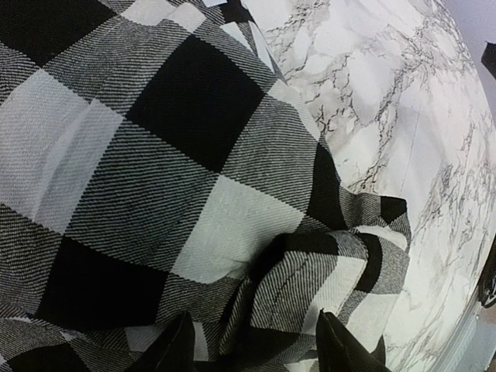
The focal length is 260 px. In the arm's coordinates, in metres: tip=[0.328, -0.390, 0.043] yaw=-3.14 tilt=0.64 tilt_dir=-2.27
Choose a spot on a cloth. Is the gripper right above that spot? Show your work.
Cloth: at (163, 151)
Spot straight below the gripper: (255, 327)
Offset right in the picture ≈ -0.034 m
Offset up in the picture ≈ 0.064 m
Picture right, in the arm's axes = (cos(yaw), sin(yaw)) = (cos(-3.14), sin(-3.14)) = (-1.000, -0.002)
Picture up, in the arm's axes = (-sin(yaw), cos(yaw)) = (0.002, -1.000)
Move = offset right · picture right + offset up · picture up = -0.034 · (-1.000, -0.002) + 0.064 · (0.002, -1.000) = (0.034, -0.064) m
New position = tip + move = (0.328, -0.390) + (0.034, -0.064) = (0.362, -0.454) m
Distance to move = √(0.034² + (-0.064)²) = 0.072 m
Lined up (within 0.02 m)? 0.072 ≥ 0.02, so no
